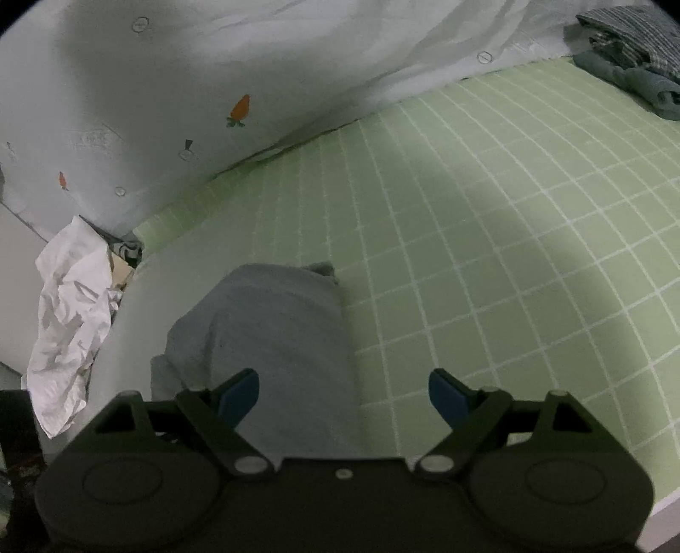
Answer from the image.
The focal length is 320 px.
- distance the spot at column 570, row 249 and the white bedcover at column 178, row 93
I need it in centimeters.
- 53.4 centimeters
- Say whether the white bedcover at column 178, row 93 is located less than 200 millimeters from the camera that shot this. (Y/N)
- N
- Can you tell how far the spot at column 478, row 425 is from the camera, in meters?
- 0.066 meters
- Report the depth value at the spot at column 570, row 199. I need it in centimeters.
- 15.9 centimeters
